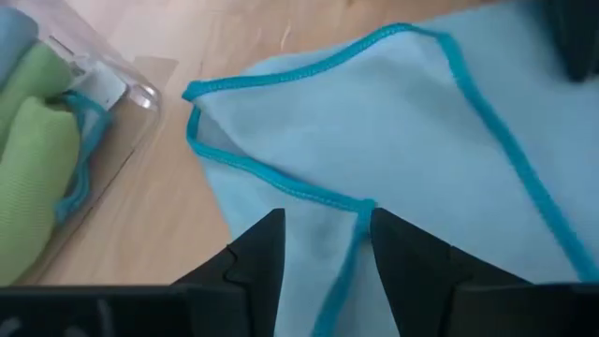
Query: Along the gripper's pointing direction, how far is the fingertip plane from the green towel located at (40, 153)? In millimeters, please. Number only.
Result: 71
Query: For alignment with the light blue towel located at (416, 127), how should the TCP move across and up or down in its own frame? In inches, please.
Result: right: 1.9, up: 1.0
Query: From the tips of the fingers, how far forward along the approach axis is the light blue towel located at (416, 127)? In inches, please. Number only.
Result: 2.1
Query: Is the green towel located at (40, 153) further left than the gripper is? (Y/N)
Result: Y
